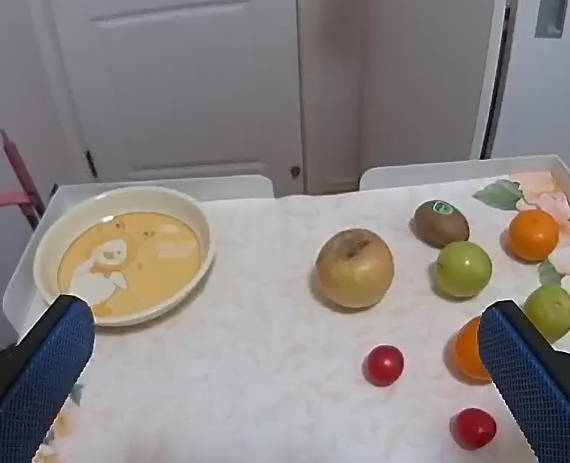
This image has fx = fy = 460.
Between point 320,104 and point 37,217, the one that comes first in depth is point 37,217.
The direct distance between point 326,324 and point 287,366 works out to 0.058 m.
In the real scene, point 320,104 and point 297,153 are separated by 0.202 m, point to point.
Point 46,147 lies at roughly 1.269 m from the camera.
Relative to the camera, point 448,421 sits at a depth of 0.342 m.
